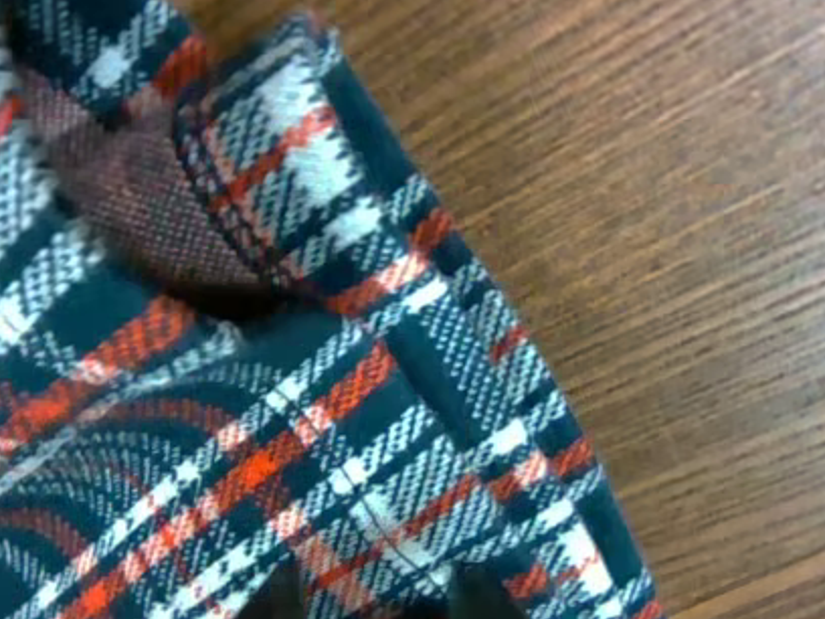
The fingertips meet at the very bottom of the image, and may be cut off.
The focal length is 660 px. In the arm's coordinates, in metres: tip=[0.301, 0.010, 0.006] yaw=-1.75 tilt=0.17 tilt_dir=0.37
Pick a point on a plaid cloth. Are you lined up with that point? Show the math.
Plaid cloth: at (57, 448)
Going straight down, the gripper lands at: (395, 572)
Gap right in the image ≈ -0.056 m
Gap up in the image ≈ 0.015 m
Image right, in the arm's axes = (cos(yaw), sin(yaw)) = (cos(-1.75), sin(-1.75)) = (-0.178, -0.984)
Image up, in the arm's axes = (-sin(yaw), cos(yaw)) = (0.984, -0.178)
Move = gap right × image right + gap up × image up = -0.056 × (-0.178, -0.984) + 0.015 × (0.984, -0.178) = (0.025, 0.052) m
Goal = tip + move = (0.301, 0.010) + (0.025, 0.052) = (0.326, 0.062) m
Distance to move = √(0.025² + 0.052²) = 0.058 m
Lined up (within 0.02 m)? 0.058 ≥ 0.02, so no
